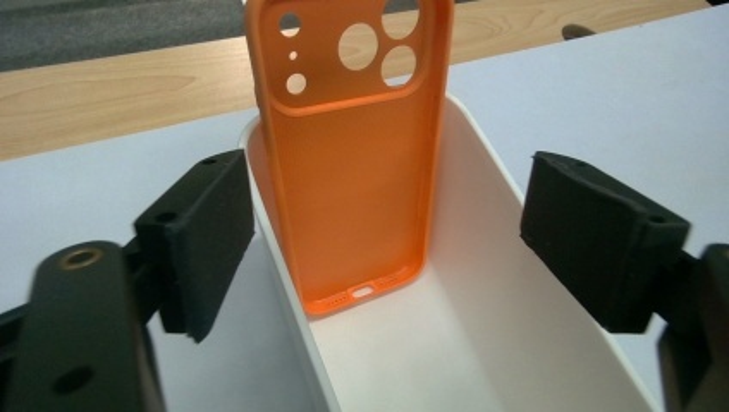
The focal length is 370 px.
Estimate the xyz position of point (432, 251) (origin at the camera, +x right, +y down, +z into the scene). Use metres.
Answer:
(0.038, 0.026, 0.212)

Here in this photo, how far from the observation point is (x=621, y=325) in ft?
0.270

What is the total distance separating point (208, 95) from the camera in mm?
285

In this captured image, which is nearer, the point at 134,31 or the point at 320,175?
the point at 320,175

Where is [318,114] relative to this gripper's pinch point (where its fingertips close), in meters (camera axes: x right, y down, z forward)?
(-0.022, -0.030, 0.034)

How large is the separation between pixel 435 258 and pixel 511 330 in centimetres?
5.7

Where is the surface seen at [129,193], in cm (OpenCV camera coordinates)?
(-13.6, -0.8, 21.5)

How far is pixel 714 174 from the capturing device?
310mm

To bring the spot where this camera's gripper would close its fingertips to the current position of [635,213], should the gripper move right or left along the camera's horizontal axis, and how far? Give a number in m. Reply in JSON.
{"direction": "right", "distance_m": 0.050}

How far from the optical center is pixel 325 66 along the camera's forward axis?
0.446 ft

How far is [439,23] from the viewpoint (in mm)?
142

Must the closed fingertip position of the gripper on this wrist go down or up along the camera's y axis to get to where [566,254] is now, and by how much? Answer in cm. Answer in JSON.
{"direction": "down", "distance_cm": 1.7}

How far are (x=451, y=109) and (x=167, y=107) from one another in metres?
0.216

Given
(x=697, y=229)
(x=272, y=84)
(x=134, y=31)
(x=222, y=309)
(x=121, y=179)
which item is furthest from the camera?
(x=134, y=31)

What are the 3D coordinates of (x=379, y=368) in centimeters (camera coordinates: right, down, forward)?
(0.7, 8.3, 19.1)

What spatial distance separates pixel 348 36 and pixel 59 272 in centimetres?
32.8

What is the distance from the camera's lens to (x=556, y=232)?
0.317ft

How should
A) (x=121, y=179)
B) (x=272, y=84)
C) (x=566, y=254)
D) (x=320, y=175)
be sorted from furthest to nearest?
(x=121, y=179), (x=320, y=175), (x=272, y=84), (x=566, y=254)

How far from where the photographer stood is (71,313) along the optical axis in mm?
57

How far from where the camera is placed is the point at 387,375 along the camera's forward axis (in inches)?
7.50

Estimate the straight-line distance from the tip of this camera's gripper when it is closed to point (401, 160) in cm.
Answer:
6.4

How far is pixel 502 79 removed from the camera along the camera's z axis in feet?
1.054

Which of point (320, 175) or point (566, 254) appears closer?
point (566, 254)

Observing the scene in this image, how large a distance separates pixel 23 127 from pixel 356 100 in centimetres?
24.5

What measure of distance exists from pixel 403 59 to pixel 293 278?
0.798 ft

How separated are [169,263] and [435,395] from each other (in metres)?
0.163

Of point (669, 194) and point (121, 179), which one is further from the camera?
point (669, 194)
